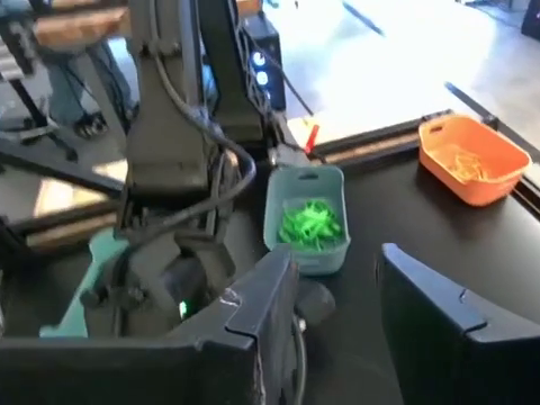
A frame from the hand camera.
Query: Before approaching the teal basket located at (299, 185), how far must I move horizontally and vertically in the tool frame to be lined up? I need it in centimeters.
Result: 2.3 centimeters left / 11.2 centimeters down
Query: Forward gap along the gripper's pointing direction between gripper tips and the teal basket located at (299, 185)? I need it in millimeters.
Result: approx. 422 millimeters
